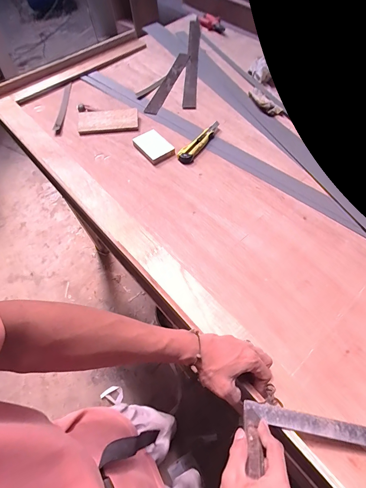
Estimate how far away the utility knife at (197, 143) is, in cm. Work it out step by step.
Edge pixels: (178, 159), (219, 124)
Physical span parallel to the image plane ≈ 15.8 cm
Apparent span = √((219 − 178)² + (159 − 124)²) = 54 px
Focal length ≈ 270 px
Depth = focal length × physical span / apparent span = 270 × 15.8 / 54 = 79.0 cm
